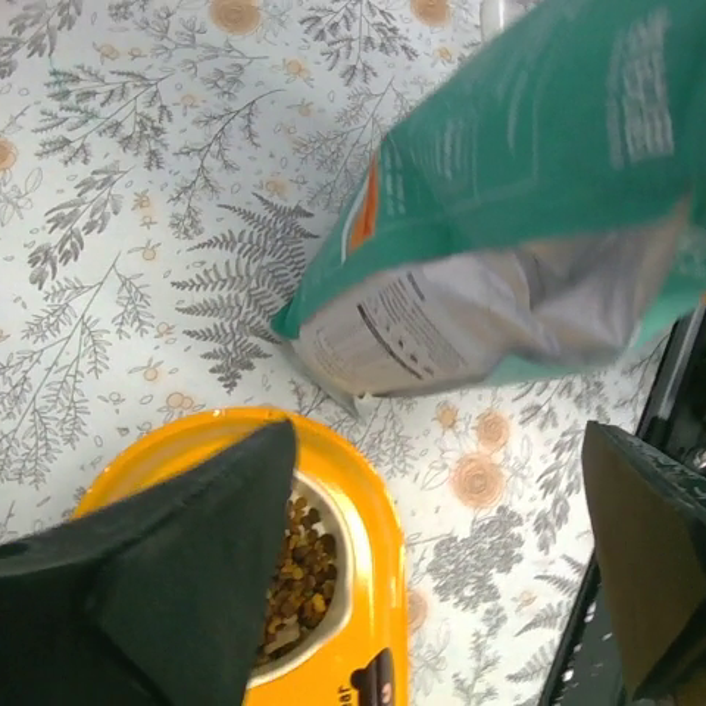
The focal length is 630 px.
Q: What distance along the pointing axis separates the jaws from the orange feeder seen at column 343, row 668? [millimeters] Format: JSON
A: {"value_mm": 18}
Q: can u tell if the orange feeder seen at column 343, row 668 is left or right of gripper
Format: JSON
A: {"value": "left"}
